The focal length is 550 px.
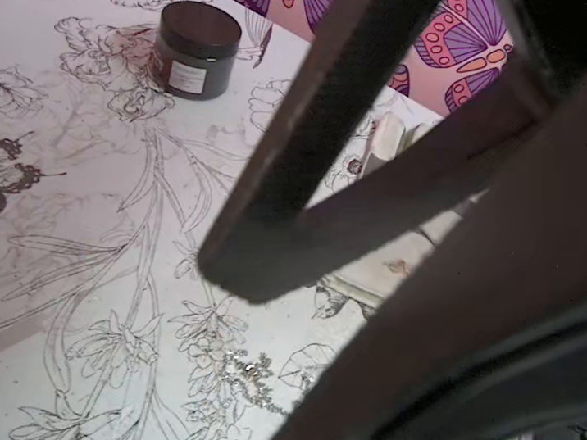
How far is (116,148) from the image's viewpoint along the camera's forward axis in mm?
482

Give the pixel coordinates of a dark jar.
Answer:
(195, 48)

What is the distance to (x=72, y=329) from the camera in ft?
1.252

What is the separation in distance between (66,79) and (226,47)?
128mm

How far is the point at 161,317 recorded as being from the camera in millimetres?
399

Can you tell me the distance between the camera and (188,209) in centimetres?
46.1

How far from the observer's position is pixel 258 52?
2.075ft

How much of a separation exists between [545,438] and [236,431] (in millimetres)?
213

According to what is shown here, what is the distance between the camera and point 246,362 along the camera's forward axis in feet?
1.284

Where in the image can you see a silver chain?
[252,379]

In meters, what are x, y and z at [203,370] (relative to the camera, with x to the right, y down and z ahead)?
(-0.048, 0.083, 0.383)

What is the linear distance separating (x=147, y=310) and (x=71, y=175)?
0.394 feet

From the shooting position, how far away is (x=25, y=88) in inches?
19.69

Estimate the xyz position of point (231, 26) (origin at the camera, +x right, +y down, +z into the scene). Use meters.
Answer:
(-0.055, -0.171, 0.536)

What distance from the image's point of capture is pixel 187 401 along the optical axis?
14.52 inches
